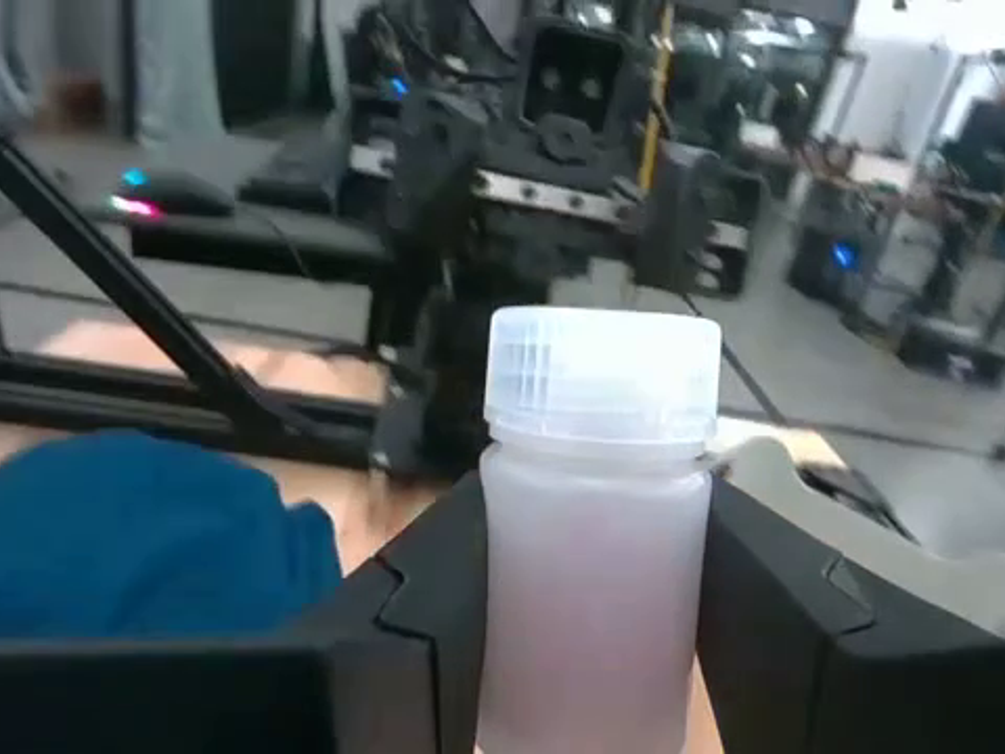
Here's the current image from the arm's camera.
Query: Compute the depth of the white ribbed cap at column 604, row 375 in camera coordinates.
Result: 8.5 cm
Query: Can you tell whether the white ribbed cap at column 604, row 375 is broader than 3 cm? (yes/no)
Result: No
